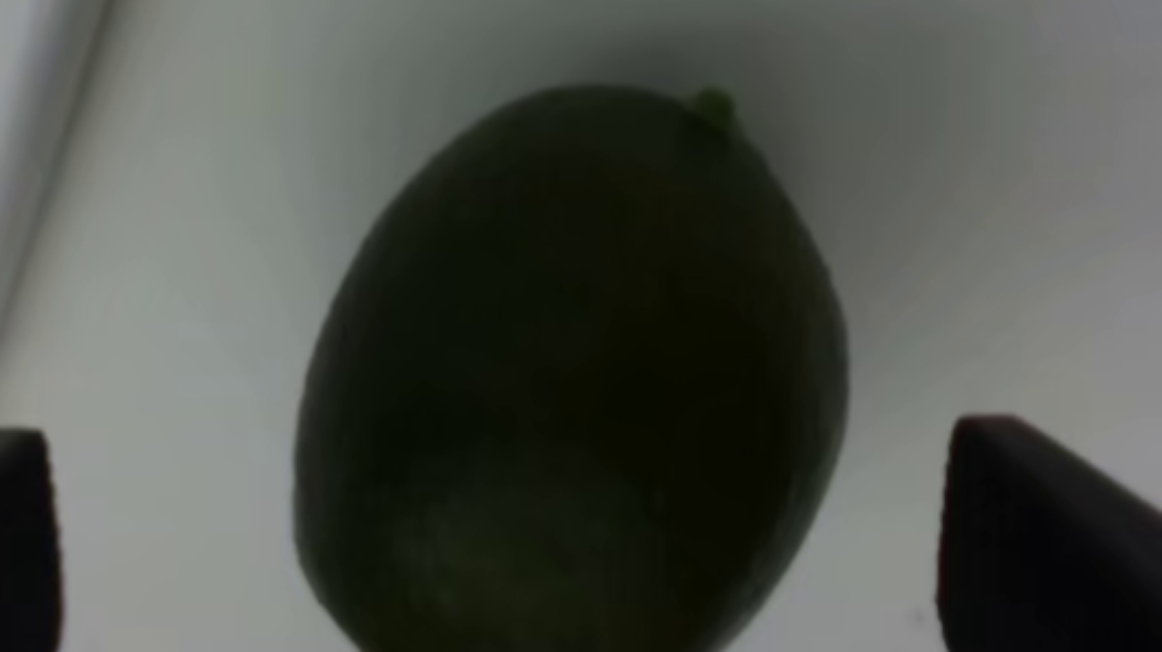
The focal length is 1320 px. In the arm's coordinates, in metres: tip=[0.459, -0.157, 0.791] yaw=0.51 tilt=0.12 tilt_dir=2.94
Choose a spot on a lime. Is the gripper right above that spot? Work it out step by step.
Lime: at (572, 380)
Where the gripper would land: (510, 444)
Error right in the picture: about 0.005 m
Error up in the picture: about 0.005 m
Picture right, in the arm's axes = (cos(yaw), sin(yaw)) = (cos(0.51), sin(0.51)) = (0.873, 0.488)
Picture up, in the arm's axes = (-sin(yaw), cos(yaw)) = (-0.488, 0.873)
Move = error right * picture right + error up * picture up = 0.005 * (0.873, 0.488) + 0.005 * (-0.488, 0.873) = (0.002, 0.007) m
New position = tip + move = (0.459, -0.157) + (0.002, 0.007) = (0.461, -0.150) m
Length of the move = sqrt(0.002^2 + 0.007^2) = 0.007 m
Lined up (within 0.02 m)? 0.007 < 0.02, so yes
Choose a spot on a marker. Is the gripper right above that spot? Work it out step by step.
Marker: at (7, 93)
Where the gripper would land: (510, 444)
Error right in the picture: about -0.075 m
Error up in the picture: about 0.017 m
Picture right, in the arm's axes = (cos(yaw), sin(yaw)) = (cos(0.51), sin(0.51)) = (0.873, 0.488)
Picture up, in the arm's axes = (-sin(yaw), cos(yaw)) = (-0.488, 0.873)
Move = error right * picture right + error up * picture up = -0.075 * (0.873, 0.488) + 0.017 * (-0.488, 0.873) = (-0.074, -0.022) m
New position = tip + move = (0.459, -0.157) + (-0.074, -0.022) = (0.385, -0.179) m
Length of the move = sqrt((-0.074)^2 + (-0.022)^2) = 0.077 m
Lined up (within 0.02 m)? 0.077 >= 0.02, so no
